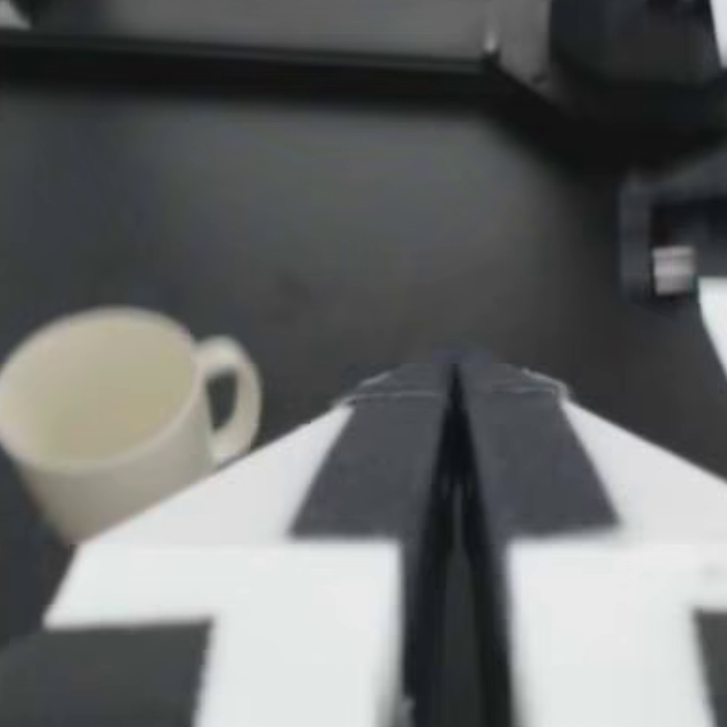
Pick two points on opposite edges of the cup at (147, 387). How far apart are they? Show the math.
Actual size ≈ 9.3 cm
Opposite edges: (13, 461), (233, 341)
Apparent size = √((233 − 13)² + (461 − 341)²) = 251 px
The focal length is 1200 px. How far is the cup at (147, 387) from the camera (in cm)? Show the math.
Distance from the camera = focal length × actual size ÷ apparent size = 1200 × 9.3 ÷ 251 = 44.5 cm
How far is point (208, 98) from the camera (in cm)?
69.2
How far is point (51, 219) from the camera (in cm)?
61.7
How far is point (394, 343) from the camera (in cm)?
55.4
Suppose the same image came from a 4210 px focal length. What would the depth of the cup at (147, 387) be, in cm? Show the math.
Distance from the camera = focal length × actual size ÷ apparent size = 4210 × 9.3 ÷ 251 = 156.0 cm
